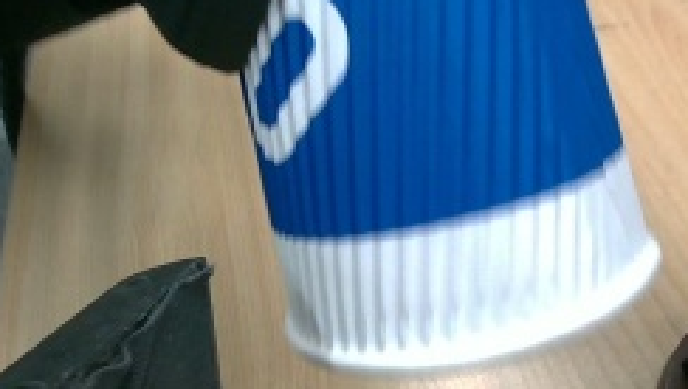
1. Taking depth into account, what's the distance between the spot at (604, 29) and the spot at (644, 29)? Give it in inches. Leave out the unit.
1.0
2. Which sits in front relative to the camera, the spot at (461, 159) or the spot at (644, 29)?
spot at (461, 159)
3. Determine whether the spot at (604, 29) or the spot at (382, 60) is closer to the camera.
spot at (382, 60)
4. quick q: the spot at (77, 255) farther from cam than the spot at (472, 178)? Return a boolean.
true
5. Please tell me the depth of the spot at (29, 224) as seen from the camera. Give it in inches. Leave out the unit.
11.0
